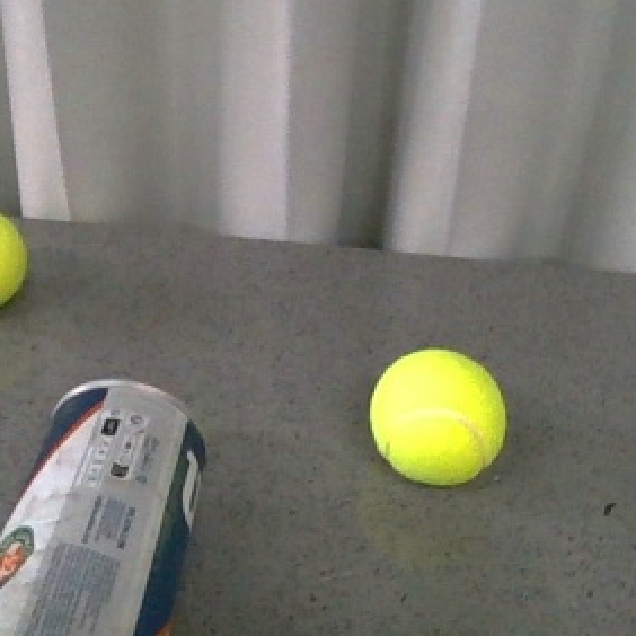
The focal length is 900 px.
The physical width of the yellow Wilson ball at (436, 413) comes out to 0.065 metres.
